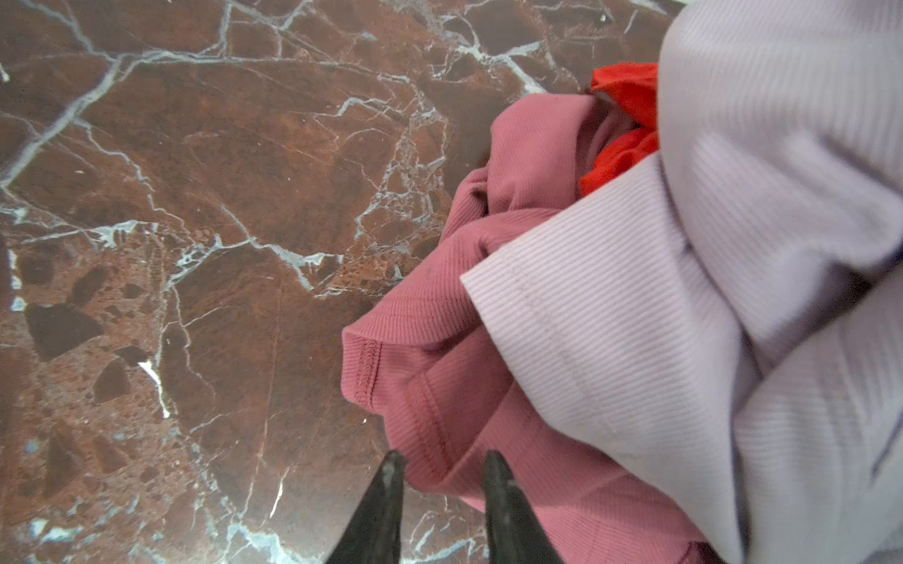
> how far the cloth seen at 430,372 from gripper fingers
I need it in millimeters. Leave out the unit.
29
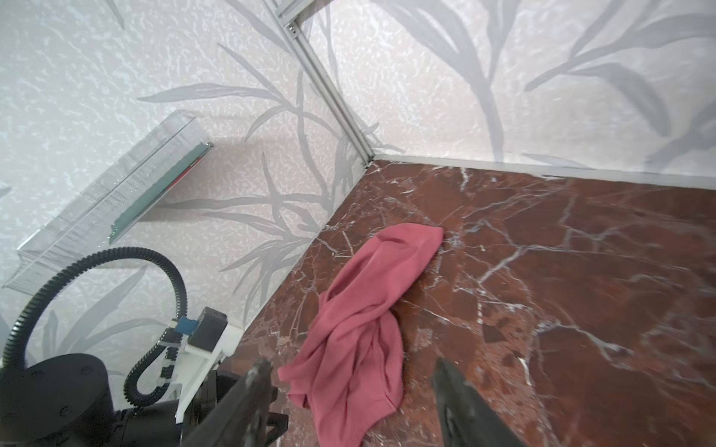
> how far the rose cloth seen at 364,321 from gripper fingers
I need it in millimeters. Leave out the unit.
313
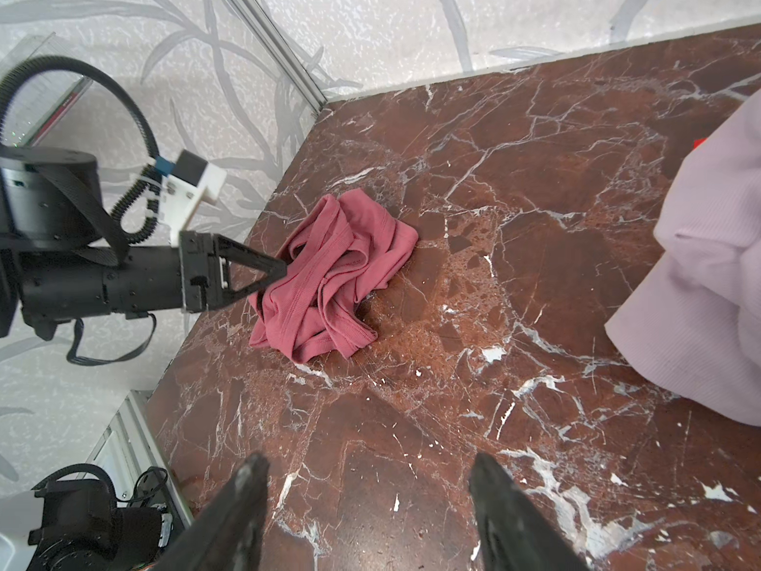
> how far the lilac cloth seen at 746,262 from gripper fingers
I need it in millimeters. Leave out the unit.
231
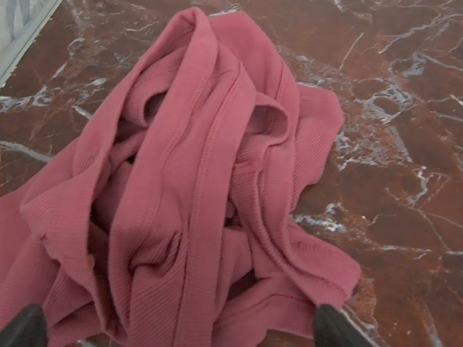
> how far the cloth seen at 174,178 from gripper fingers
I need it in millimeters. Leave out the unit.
101
